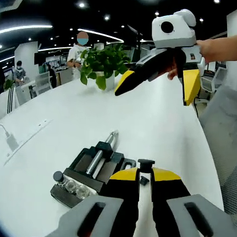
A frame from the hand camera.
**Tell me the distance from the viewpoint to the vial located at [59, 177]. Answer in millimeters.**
144 mm

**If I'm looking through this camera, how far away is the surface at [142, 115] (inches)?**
16.5 in

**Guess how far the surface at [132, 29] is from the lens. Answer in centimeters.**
159.2 cm

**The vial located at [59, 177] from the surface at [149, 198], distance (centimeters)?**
15.0 cm

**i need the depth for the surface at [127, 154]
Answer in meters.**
0.262 m

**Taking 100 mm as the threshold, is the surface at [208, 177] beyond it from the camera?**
Yep

